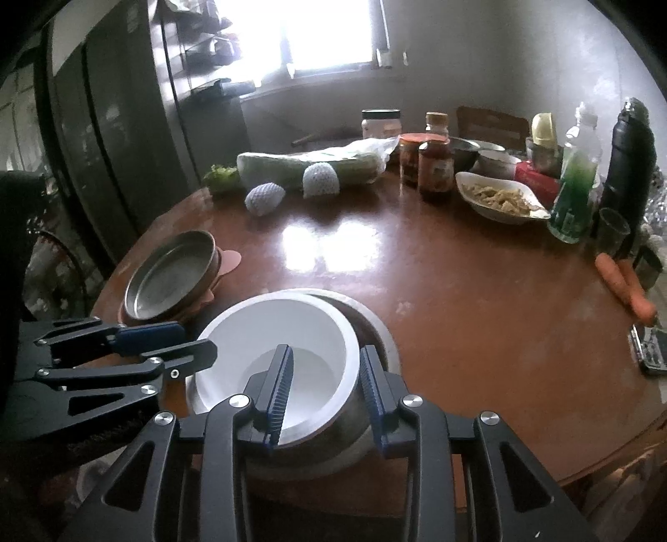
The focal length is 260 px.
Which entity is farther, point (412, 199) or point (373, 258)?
point (412, 199)

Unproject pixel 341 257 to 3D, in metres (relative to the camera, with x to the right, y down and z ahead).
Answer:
(0.015, -0.033, 0.311)

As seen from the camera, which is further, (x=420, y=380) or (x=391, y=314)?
(x=391, y=314)

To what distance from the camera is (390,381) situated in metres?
0.10

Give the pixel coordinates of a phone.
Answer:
(650,346)

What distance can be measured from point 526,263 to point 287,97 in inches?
55.75

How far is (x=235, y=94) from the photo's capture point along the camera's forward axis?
2.907ft

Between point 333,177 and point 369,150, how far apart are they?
9.4 centimetres

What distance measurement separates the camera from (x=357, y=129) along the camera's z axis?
3.992 feet

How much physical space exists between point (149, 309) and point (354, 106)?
4.500ft

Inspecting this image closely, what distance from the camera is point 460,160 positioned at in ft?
1.55

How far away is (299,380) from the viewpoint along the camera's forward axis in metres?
0.17

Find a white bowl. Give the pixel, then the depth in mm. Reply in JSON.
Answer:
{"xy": [292, 325], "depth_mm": 180}

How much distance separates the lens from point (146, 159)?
0.78 m

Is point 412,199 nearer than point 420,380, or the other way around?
point 420,380

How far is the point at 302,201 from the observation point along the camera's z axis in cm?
44.6

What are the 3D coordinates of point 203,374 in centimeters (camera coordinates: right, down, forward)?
(-8.4, 6.0, 15.1)

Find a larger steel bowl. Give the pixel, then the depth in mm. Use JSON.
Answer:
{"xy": [377, 334], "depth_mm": 170}

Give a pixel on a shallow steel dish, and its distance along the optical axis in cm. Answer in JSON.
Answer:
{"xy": [171, 275], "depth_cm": 27.9}

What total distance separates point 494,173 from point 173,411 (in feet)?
2.15

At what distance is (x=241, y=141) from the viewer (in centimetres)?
121.1
